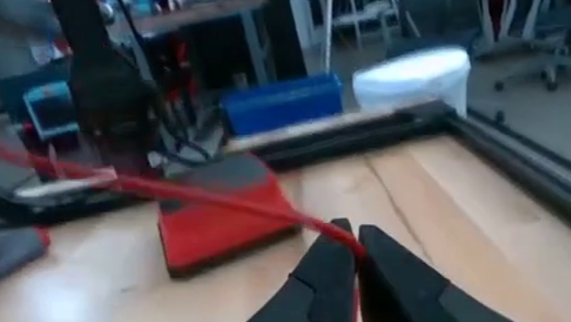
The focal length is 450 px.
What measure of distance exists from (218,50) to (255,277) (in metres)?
2.896

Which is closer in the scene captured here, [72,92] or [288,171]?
[72,92]

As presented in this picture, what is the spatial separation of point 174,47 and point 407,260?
3223 mm

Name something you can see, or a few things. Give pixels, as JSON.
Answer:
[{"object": "thin reddish-orange cord", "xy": [149, 183]}]

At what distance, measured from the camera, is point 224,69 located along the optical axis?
3.132m

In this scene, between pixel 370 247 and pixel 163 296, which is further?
pixel 163 296

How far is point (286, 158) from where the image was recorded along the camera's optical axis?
511 mm

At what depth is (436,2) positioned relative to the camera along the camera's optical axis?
2678mm

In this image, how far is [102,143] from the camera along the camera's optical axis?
1.619 feet

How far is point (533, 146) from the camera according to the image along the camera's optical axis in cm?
211.5

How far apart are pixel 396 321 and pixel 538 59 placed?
3894 mm

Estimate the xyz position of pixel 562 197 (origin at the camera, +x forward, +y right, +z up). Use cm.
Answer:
(29.3, 19.1, -2.5)

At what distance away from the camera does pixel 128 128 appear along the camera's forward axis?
49.4 centimetres

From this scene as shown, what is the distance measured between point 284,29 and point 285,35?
4.5cm

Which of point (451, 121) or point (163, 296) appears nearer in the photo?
point (163, 296)

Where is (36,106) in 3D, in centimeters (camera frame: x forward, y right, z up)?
(221.7, -119.5, 26.2)

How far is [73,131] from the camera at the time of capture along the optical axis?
229.7 centimetres

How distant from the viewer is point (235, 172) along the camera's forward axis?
1.276 feet
